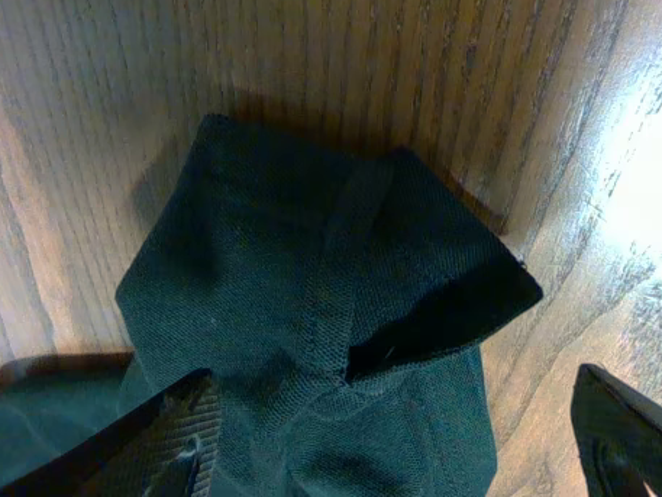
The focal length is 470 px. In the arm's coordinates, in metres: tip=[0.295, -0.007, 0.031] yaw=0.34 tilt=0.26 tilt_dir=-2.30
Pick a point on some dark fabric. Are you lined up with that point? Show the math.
Dark fabric: pixel (320, 281)
Where the gripper would land: (403, 365)
Gap right in the image ≈ -0.020 m
Gap up in the image ≈ 0.016 m
Image right, in the arm's axes = (cos(yaw), sin(yaw)) = (cos(0.34), sin(0.34)) = (0.943, 0.333)
Image up, in the arm's axes = (-sin(yaw), cos(yaw)) = (-0.333, 0.943)
Move = gap right × image right + gap up × image up = -0.020 × (0.943, 0.333) + 0.016 × (-0.333, 0.943) = (-0.024, 0.008) m
Target = tip + move = (0.295, -0.007) + (-0.024, 0.008) = (0.271, 0.001) m
Distance to move = √((-0.024)² + 0.008²) = 0.025 m
Lined up (within 0.02 m)? 0.025 ≥ 0.02, so no
